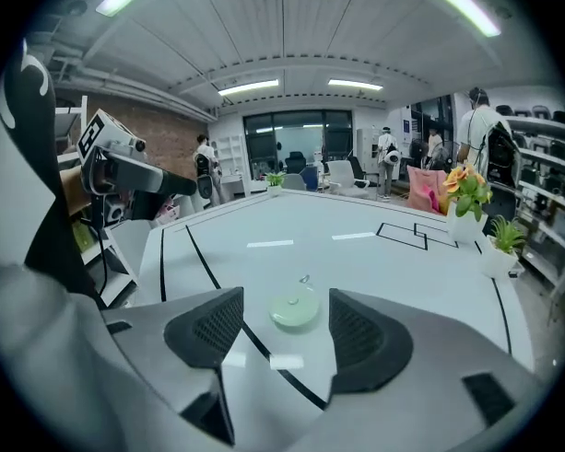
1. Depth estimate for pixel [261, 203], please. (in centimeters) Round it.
50 centimeters
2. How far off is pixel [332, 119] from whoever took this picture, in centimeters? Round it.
362 centimeters
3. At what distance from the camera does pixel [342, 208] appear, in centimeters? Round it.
38 centimeters
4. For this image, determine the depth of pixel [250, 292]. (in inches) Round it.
6 inches
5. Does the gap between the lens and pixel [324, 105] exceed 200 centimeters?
yes
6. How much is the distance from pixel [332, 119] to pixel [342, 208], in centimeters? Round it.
487 centimeters
